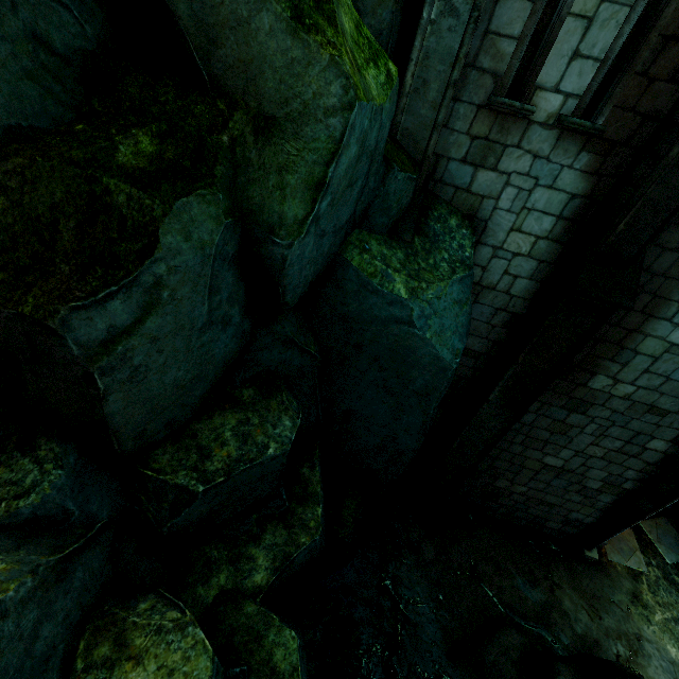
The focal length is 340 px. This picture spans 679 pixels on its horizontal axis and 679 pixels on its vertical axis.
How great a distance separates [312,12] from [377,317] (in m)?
2.93

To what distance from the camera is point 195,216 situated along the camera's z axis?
2.26m

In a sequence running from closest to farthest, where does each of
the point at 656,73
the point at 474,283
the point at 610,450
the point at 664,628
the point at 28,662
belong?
the point at 28,662
the point at 656,73
the point at 474,283
the point at 610,450
the point at 664,628

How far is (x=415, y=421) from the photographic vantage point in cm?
532

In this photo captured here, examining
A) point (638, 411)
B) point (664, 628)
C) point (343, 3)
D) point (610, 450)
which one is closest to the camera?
point (343, 3)

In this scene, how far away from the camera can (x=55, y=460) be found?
7.46 feet

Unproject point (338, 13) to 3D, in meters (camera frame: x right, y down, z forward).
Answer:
(0.00, -2.41, 2.51)

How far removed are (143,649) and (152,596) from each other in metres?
0.35

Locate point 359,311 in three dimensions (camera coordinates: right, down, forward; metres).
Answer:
(0.25, -0.36, 4.38)

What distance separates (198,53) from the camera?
7.61ft

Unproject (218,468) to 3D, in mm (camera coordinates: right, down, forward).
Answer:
(-1094, 1161, 3057)

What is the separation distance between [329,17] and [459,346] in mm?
3795

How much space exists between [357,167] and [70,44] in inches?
84.0

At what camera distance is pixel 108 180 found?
6.61 ft

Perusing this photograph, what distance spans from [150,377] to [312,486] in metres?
2.58

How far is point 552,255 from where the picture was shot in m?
5.29

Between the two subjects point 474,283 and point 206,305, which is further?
point 474,283

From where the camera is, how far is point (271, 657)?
121 inches

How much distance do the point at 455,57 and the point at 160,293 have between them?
3.99m

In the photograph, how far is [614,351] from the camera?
5.97m

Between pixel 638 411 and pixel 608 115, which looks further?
pixel 638 411

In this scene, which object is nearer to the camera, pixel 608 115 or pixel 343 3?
pixel 343 3

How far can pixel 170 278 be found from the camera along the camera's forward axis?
7.34 ft
